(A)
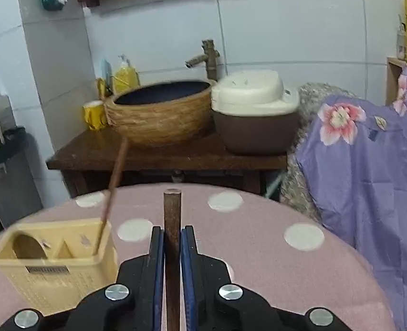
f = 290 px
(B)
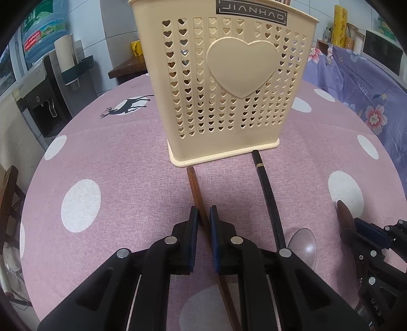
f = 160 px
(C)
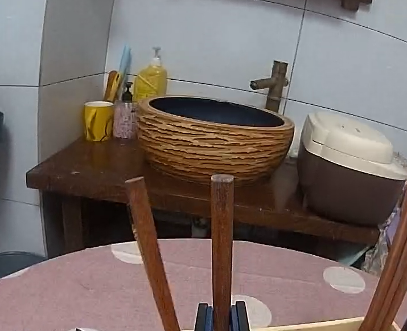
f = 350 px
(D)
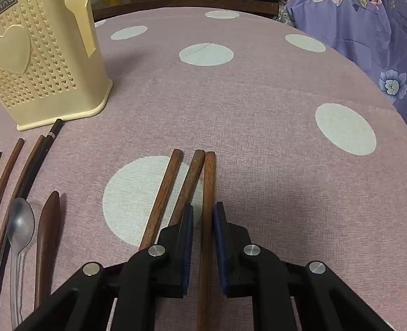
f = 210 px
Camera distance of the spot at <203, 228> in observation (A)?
54.6 centimeters
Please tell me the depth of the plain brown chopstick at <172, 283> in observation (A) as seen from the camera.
12.3 centimeters
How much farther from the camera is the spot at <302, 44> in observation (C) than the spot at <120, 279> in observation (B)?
98.7 centimeters
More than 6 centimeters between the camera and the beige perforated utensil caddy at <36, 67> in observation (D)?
yes
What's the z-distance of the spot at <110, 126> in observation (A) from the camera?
117.5 centimeters
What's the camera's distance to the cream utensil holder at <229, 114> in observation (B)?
12.6 centimeters
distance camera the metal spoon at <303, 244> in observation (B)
9.4 centimeters
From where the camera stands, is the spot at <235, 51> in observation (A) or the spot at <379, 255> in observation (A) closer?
the spot at <379, 255> in observation (A)
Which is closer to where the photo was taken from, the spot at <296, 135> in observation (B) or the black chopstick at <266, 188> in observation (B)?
the black chopstick at <266, 188> in observation (B)
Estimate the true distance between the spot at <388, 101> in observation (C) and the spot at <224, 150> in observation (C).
70.0 centimeters
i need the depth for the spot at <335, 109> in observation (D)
18.8 centimeters
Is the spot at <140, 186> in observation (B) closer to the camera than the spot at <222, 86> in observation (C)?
yes
